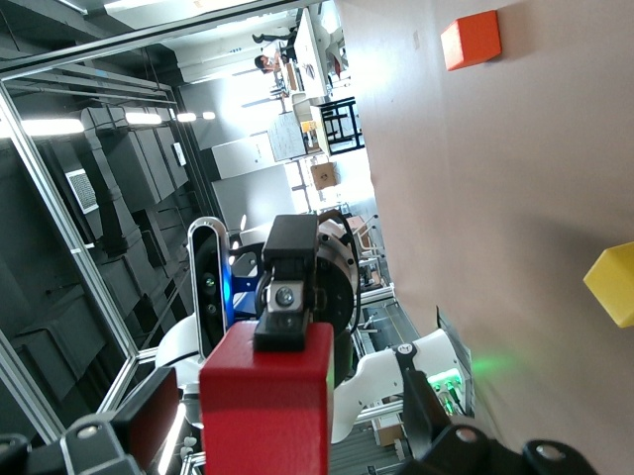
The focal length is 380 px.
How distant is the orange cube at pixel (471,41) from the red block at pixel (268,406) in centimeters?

~45.9 cm

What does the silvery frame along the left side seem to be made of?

It seems to be made of metal.

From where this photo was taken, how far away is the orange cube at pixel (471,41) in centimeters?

~44.5 cm

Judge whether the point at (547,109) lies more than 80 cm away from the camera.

nope

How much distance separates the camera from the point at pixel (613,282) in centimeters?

~29.9 cm

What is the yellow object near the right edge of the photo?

It is a yellow block, partly cut off by the edge of the photo.

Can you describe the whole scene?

The view is turned sideways and shows a plain, light brownish surface with coloured blocks on it, and a large red block close to the camera between dark gripper parts. Robot equipment with white and black parts stands nearby. Behind it is a workshop or office space with bright ceiling lights, desks and a person in the distance.

